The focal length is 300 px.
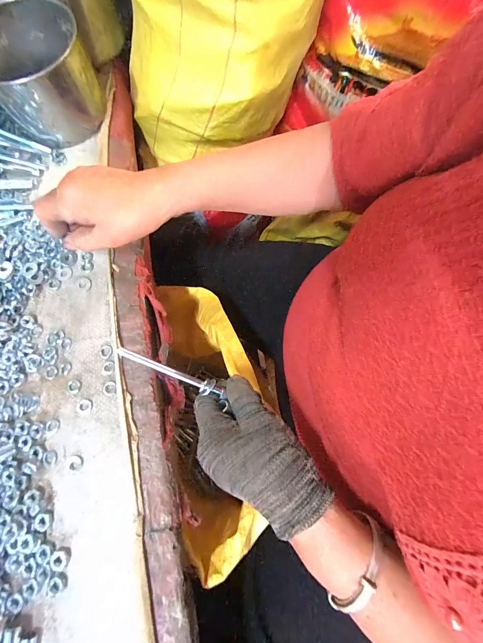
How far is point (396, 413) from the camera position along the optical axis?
19.8 centimetres

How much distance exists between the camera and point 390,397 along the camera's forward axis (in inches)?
7.94

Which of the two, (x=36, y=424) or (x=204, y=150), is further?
(x=204, y=150)

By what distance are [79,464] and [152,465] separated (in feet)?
0.224

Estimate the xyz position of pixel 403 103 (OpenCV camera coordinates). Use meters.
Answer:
(0.119, -0.164, 0.217)

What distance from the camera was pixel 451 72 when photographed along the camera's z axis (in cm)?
18.3

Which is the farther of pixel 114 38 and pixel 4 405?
pixel 114 38

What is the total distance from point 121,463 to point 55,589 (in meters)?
0.101

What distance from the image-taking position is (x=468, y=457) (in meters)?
0.162

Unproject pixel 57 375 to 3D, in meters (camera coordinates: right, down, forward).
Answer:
(-0.193, 0.055, 0.301)

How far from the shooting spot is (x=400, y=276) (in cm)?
19.4

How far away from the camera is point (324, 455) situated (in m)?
0.282

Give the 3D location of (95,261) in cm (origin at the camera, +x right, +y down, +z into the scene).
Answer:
(-17.1, -7.2, 33.1)

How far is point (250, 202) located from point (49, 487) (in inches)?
13.62

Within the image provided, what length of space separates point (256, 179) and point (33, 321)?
28.5 centimetres

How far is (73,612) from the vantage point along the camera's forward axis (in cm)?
25.7

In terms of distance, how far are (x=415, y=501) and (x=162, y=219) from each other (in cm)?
29.1

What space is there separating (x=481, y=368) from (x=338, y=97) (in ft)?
1.383

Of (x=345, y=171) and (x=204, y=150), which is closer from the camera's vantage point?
(x=345, y=171)

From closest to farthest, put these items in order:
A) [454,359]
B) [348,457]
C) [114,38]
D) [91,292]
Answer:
[454,359]
[348,457]
[91,292]
[114,38]

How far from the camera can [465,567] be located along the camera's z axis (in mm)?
159

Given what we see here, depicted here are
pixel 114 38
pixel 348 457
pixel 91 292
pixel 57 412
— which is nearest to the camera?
pixel 348 457

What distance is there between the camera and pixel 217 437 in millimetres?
239
